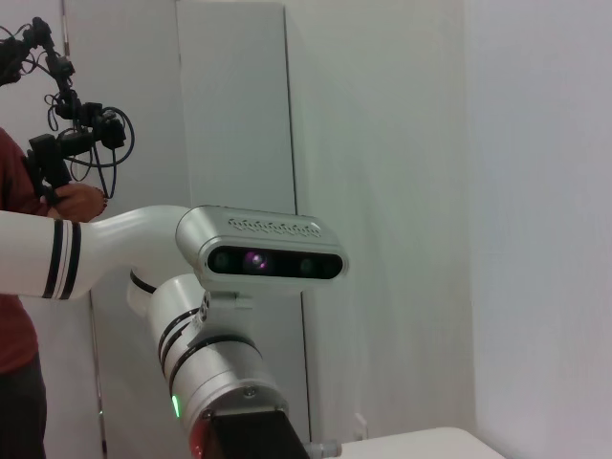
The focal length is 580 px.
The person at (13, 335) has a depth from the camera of 1.2 m.
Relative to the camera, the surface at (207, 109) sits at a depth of 2.0 m.
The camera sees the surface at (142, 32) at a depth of 1.9 m.
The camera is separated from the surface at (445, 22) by 1.1 m.
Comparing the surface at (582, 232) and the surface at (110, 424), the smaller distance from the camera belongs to the surface at (582, 232).
